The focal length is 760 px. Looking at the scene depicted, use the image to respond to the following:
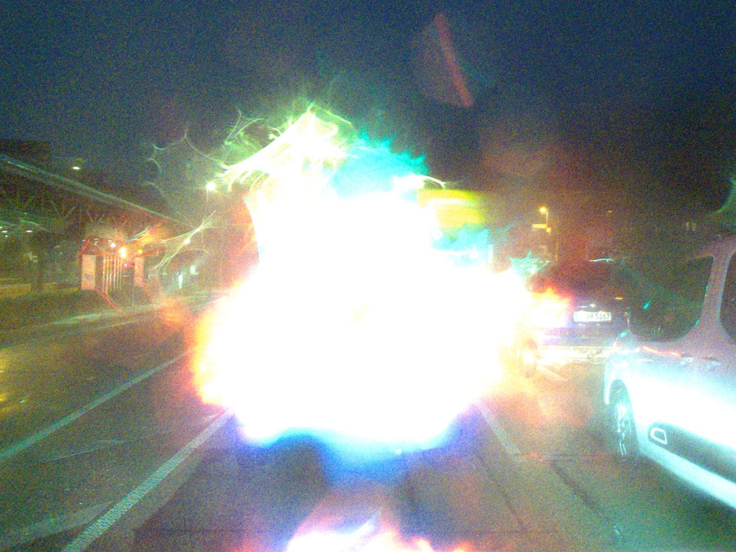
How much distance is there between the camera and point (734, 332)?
433 cm

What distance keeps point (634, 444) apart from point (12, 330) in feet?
56.7

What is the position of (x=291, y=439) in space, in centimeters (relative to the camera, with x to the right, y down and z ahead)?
(-53, 109, 535)

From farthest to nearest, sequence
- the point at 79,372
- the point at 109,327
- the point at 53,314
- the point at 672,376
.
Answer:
the point at 53,314 → the point at 109,327 → the point at 79,372 → the point at 672,376

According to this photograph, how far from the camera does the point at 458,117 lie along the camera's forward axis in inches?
1924

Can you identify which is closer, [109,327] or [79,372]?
[79,372]

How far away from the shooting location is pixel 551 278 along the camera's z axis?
10645 millimetres

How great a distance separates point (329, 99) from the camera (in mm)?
5297

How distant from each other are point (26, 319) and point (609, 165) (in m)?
27.6

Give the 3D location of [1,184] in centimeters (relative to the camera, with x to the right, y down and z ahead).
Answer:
(-1109, -264, 2351)

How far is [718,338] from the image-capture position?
14.6ft

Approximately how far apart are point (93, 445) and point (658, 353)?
4.78 metres

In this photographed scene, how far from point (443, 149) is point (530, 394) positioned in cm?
4018

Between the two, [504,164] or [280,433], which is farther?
[504,164]

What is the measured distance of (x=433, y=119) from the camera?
161 ft

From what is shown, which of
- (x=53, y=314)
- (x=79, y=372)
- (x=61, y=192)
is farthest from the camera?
(x=61, y=192)

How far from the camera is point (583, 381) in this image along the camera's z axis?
1063 cm

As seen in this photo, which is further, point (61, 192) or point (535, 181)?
point (535, 181)

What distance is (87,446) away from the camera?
22.2 feet

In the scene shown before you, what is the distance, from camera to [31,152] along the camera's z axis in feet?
107

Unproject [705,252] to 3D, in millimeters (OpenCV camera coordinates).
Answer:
(2197, -144, 4877)

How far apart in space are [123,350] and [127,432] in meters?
8.27

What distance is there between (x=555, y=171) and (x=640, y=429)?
4339cm
